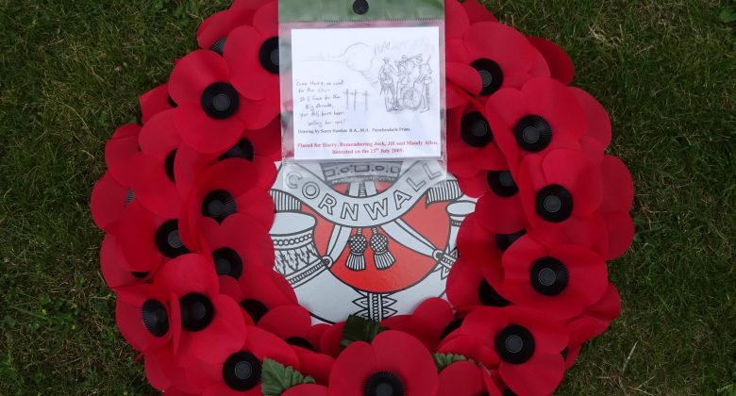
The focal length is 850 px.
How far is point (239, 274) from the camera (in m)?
0.663
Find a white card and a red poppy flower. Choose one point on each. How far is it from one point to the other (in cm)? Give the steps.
White card: at (367, 92), depth ≈ 66.4 cm
Red poppy flower: at (200, 311), depth ≈ 62.2 cm
Gap across the image ≈ 20.5 cm
Depth gap = 66.4 − 62.2 = 4.2 cm
Straight-line distance = √(gap across the image² + depth gap²) = √(20.5² + 4.2²) = 20.9 cm
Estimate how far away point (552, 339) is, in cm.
62.9
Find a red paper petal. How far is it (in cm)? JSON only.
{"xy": [249, 64], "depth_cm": 66.2}
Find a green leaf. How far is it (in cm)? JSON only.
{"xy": [359, 330], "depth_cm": 64.5}
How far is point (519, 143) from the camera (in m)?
0.647
